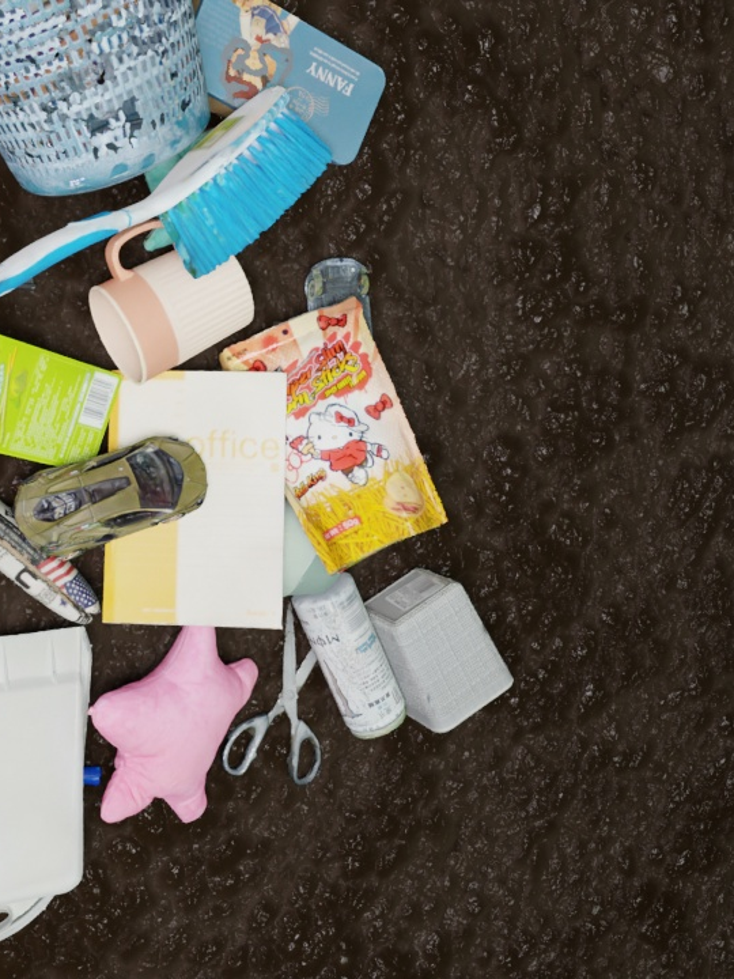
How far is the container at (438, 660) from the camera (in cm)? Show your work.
Endpoints: (398, 580), (472, 716)
True span ≈ 14.1 cm
Span in the image = √((472 - 398)² + (716 - 580)²) = 155 px
Focal length ≈ 1250 px
Depth = focal length · true span / span in the image = 1250 · 14.1 / 155 = 113.7 cm
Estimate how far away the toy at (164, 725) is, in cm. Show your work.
Endpoints: (196, 626), (118, 822)
True span ≈ 17.8 cm
Span in the image = √((196 - 118)² + (822 - 626)²) = 211 px
Depth = focal length · true span / span in the image = 1250 · 17.8 / 211 = 105.5 cm
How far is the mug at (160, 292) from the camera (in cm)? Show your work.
Endpoints: (101, 342), (239, 262)
True span ≈ 12.5 cm
Span in the image = √((239 - 101)² + (342 - 262)²) = 160 px
Depth = focal length · true span / span in the image = 1250 · 12.5 / 160 = 97.7 cm
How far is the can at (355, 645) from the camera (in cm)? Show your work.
Endpoints: (323, 590), (386, 734)
True span ≈ 14.1 cm
Span in the image = √((386 - 323)² + (734 - 590)²) = 157 px
Depth = focal length · true span / span in the image = 1250 · 14.1 / 157 = 112.3 cm
